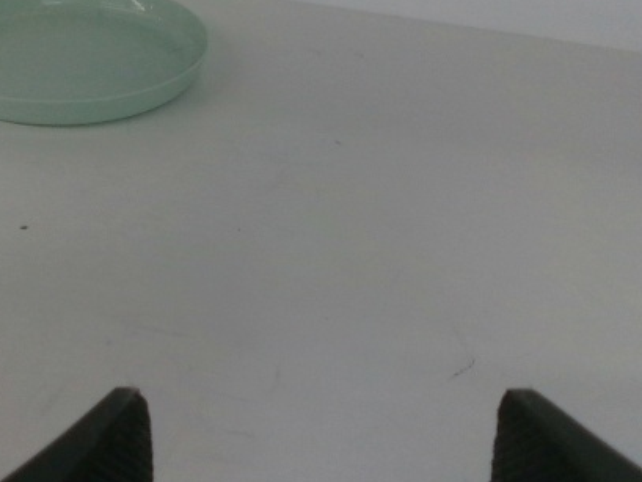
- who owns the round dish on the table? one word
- Unknown
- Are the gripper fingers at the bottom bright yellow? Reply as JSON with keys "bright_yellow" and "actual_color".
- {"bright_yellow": false, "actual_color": "black"}
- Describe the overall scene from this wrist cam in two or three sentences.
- A mostly empty white or light grey surface with a few dark specks and scuff marks. A pale green, shallow round dish sits at the upper left, cut off by the frame. Two dark gripper fingers poke in from the bottom left and bottom right corners.
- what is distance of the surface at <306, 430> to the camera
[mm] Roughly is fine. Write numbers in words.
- two hundred sixty-three millimetres
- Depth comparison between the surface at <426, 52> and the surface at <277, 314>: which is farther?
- the surface at <426, 52>
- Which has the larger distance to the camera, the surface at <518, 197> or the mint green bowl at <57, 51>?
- the mint green bowl at <57, 51>
